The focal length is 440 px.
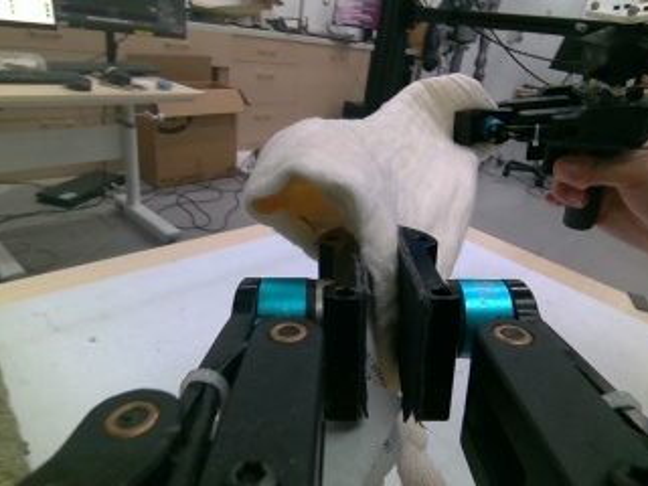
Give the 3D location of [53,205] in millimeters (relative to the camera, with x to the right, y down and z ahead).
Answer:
(-1298, -180, 2119)

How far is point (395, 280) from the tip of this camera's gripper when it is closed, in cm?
1.1

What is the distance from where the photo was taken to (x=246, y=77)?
2962mm

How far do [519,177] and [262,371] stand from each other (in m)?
4.064

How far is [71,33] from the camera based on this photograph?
205.1 cm

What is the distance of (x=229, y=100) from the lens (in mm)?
2520

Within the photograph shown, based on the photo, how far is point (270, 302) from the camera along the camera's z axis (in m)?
0.085

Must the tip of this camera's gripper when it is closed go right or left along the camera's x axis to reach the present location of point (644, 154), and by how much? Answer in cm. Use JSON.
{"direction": "right", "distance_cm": 21.6}

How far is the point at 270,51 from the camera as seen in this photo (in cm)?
300.7

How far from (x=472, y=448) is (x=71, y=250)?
1996 mm

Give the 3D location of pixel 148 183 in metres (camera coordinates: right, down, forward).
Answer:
(-0.992, -0.338, 2.502)

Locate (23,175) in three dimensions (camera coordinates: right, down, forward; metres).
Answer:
(-1.586, -0.358, 2.326)

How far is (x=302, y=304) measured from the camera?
0.275 ft

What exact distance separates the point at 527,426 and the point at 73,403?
1.141 feet

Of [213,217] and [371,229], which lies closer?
[371,229]

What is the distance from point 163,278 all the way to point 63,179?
2.268 metres

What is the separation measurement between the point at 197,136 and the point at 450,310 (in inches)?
102.39

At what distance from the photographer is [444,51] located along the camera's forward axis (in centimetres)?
373.5

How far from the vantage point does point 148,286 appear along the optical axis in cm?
46.3

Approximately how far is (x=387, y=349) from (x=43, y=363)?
35.1cm

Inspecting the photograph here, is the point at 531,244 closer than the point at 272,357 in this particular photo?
No

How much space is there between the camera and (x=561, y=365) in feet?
0.213

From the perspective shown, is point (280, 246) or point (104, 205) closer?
point (280, 246)

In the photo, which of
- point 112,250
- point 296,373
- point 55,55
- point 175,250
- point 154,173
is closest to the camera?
point 296,373

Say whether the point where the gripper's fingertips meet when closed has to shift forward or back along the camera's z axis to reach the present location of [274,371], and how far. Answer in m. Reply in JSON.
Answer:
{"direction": "back", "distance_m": 0.049}

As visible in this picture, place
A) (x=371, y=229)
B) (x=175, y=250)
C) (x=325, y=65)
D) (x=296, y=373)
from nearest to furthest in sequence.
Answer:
1. (x=296, y=373)
2. (x=371, y=229)
3. (x=175, y=250)
4. (x=325, y=65)

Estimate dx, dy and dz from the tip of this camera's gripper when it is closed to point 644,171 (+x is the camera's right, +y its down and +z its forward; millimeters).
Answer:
(215, -58, 191)
